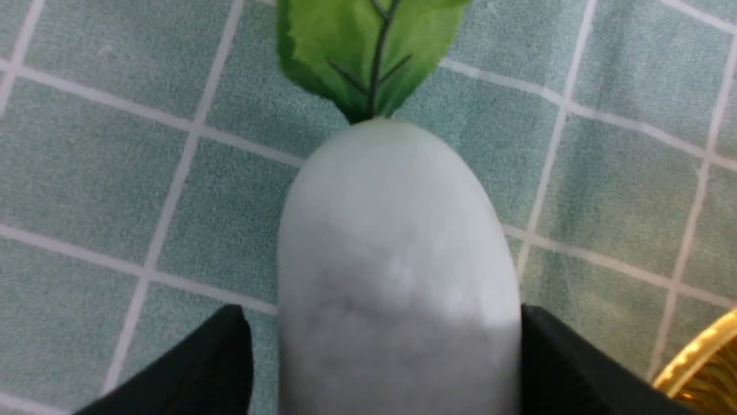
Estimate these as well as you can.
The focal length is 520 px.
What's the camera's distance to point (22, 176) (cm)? about 13.8 centimeters
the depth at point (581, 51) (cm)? about 15.5 centimeters
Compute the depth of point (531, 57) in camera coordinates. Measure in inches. about 6.0 inches
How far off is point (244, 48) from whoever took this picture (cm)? about 14.6 centimeters
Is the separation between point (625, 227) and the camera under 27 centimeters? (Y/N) Y
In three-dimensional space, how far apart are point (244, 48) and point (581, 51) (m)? about 0.098 meters
